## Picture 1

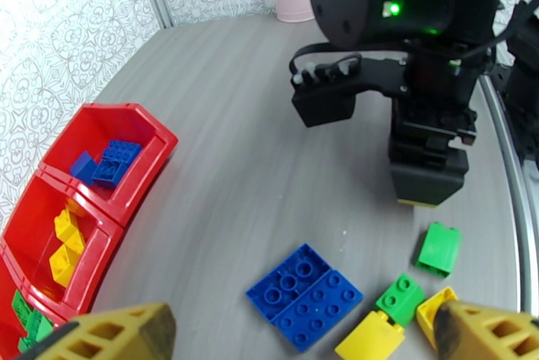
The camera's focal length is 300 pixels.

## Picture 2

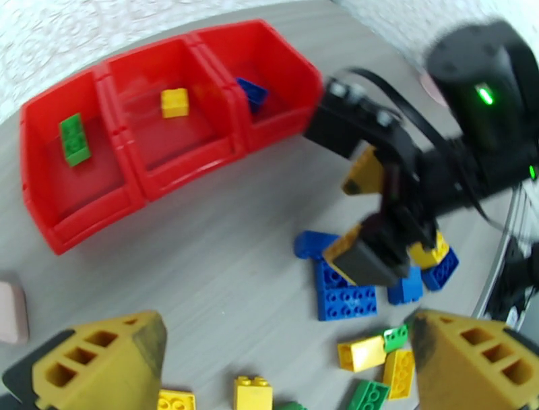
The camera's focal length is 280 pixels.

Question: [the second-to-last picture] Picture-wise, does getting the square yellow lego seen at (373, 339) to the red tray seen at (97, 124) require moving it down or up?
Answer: up

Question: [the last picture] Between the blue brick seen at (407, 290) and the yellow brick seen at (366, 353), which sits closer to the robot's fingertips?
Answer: the yellow brick

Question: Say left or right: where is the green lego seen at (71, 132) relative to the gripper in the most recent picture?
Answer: left

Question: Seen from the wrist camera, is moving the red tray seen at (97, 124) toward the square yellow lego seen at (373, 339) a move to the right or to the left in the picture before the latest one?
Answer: right

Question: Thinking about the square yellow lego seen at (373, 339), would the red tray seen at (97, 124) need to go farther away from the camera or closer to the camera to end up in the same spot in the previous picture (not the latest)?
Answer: closer

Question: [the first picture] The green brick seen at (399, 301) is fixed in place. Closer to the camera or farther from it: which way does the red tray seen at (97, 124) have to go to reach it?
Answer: closer

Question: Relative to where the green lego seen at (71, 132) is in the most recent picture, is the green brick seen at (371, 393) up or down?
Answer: down

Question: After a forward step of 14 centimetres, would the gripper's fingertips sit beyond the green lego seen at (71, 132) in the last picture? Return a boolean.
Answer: false

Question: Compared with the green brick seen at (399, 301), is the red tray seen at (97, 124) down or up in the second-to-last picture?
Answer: up

